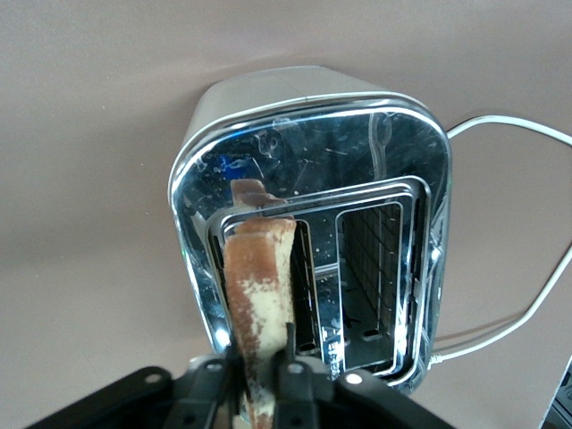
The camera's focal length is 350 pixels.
Q: Which is the more distant of the bread near (x=259, y=295) and point (x=276, y=184)?
A: point (x=276, y=184)
Q: What's the distance to the toaster near (x=313, y=125) from the camera position, in cm? Just the number.
A: 15.9
Q: Is point (x=270, y=146) further away from the camera than point (x=540, y=141)?
A: no
Q: Tell me the distance between the toaster near (x=313, y=125) and the bread near (x=259, y=295). [cm] Just the number.
A: 8.0
Q: What distance separates point (x=331, y=349) from point (x=270, y=146), in cm? Just the number.
A: 14.7
Q: If I'm looking through this camera, how far away is point (x=292, y=189), in cm? Just the number.
A: 16.9
